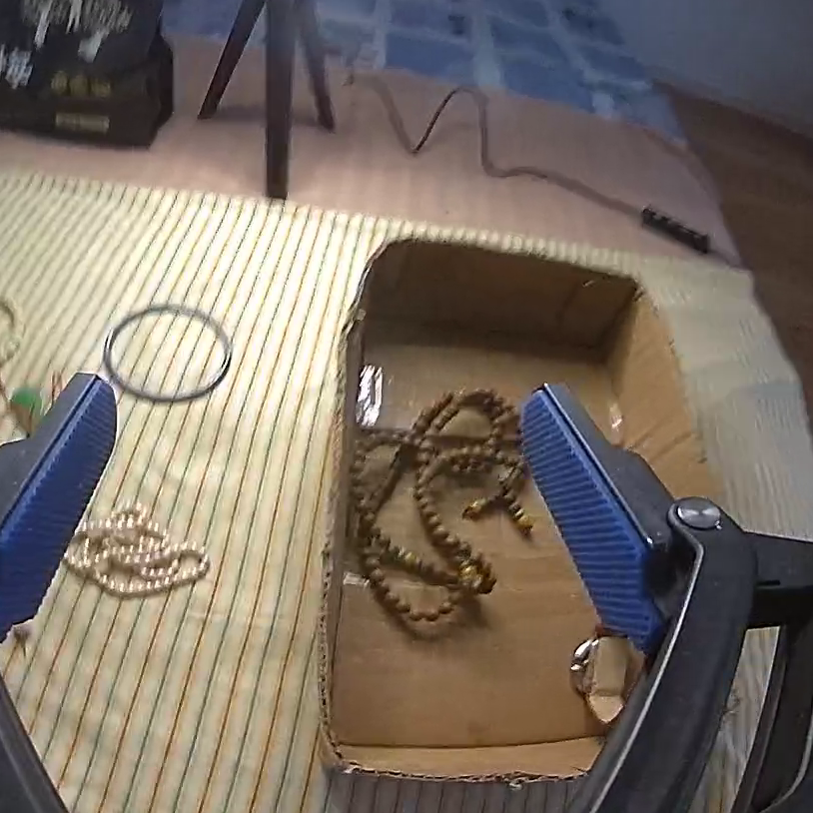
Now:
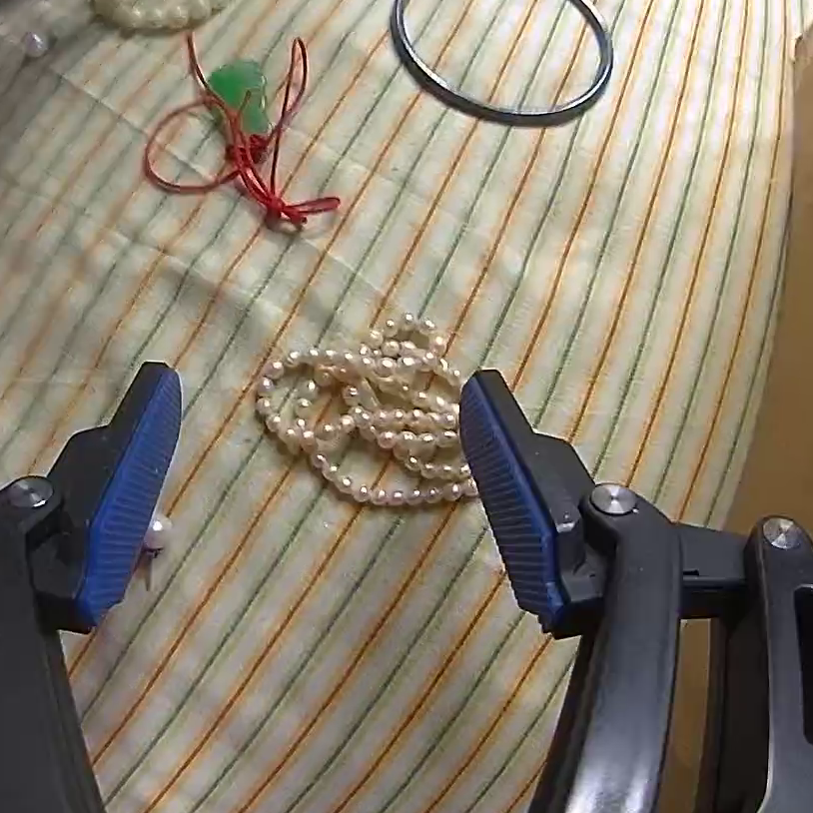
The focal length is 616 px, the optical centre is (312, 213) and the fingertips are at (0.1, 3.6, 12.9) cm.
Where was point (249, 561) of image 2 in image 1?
[73, 634]
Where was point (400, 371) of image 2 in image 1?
[127, 530]
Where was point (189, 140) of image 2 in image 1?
[6, 431]
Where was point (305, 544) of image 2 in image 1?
[99, 620]
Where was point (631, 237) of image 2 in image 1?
[244, 449]
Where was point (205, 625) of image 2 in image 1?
[58, 673]
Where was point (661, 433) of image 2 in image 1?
[278, 542]
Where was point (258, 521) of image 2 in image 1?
[73, 612]
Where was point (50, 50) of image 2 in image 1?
out of view
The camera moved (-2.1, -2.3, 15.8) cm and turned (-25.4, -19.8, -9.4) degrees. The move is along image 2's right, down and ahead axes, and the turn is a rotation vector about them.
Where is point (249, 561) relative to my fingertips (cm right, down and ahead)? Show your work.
In image 1: (73, 634)
Lens distortion: too large to triangulate
Estimated depth ≈ 12.4 cm
Right of the camera ≈ -1.4 cm
Down from the camera ≈ 8.0 cm
From the fingertips = (right, down, depth) − fingertips = (-1.4, 8.0, 12.4) − (0.1, 3.6, 12.9) = (-1.5, 4.4, -0.5) cm
Would the fingertips close on that exact spot? no
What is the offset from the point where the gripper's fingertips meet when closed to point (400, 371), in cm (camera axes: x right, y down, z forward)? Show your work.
In image 1: (127, 530)
Lens distortion: too large to triangulate
Estimated depth ≈ 13.9 cm
Right of the camera = (x − centre x) × depth ÷ focal length = (400 − 312) × 13.9 ÷ 616 = 2.0 cm
Down from the camera = (y − centre y) × depth ÷ focal length = (371 − 213) × 13.9 ÷ 616 = 3.6 cm
From the fingertips = (right, down, depth) − fingertips = (2.0, 3.6, 13.9) − (0.1, 3.6, 12.9) = (1.9, 0.0, 1.0) cm
Would the fingertips close on that exact spot? maybe
